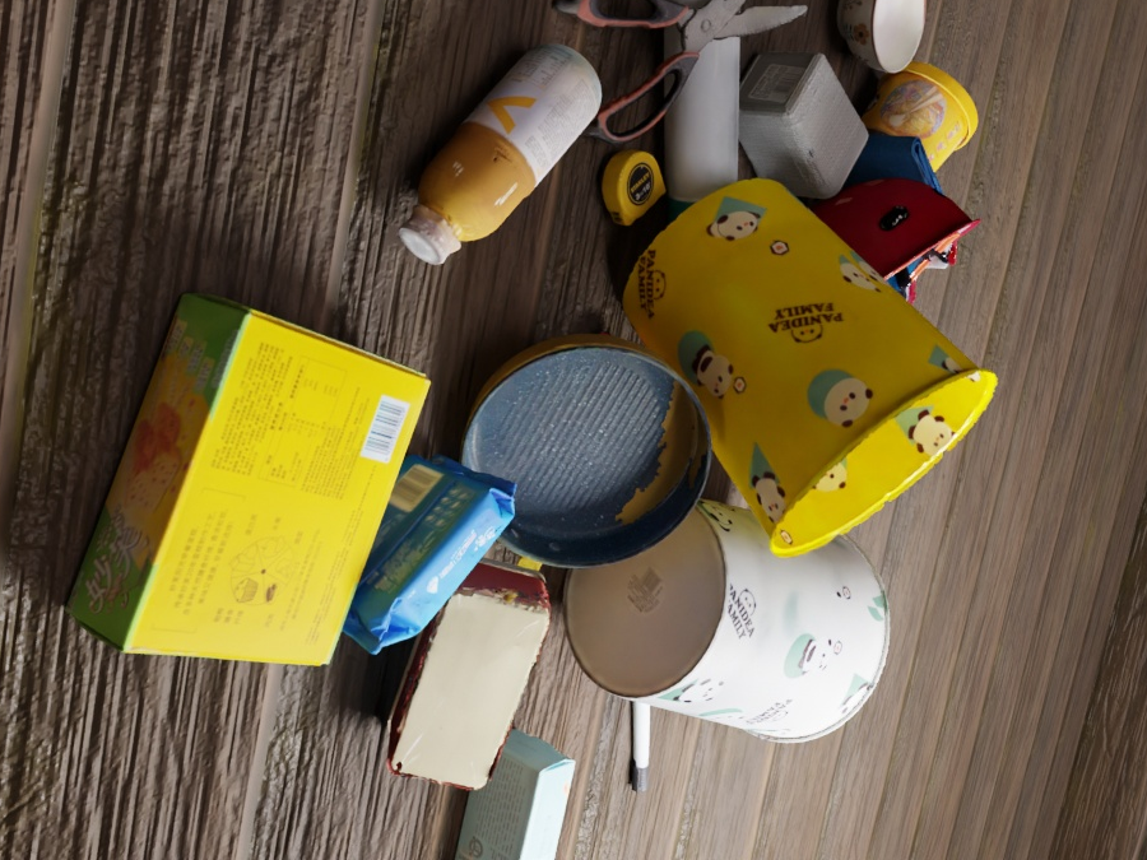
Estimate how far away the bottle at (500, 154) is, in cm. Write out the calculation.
Edges: (584, 57), (412, 254)
True size ≈ 18.7 cm
Size in the image = √((584 − 412)² + (254 − 57)²) = 262 px
Focal length ≈ 1170 px
Depth = focal length × true size ÷ size in the image = 1170 × 18.7 ÷ 262 = 83.5 cm
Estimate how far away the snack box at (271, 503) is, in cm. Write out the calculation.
Edges: (304, 327), (182, 657)
True size ≈ 22.3 cm
Size in the image = √((304 − 182)² + (657 − 327)²) = 352 px
Depth = focal length × true size ÷ size in the image = 1170 × 22.3 ÷ 352 = 74.1 cm
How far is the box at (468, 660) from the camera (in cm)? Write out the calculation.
Edges: (510, 565), (427, 780)
True size ≈ 17.6 cm
Size in the image = √((510 − 427)² + (780 − 565)²) = 230 px
Depth = focal length × true size ÷ size in the image = 1170 × 17.6 ÷ 230 = 89.5 cm
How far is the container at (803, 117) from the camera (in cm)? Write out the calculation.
Edges: (803, 53), (803, 198)
True size ≈ 13.9 cm
Size in the image = 198 − 53 = 145 px
Depth = focal length × true size ÷ size in the image = 1170 × 13.9 ÷ 145 = 112.2 cm
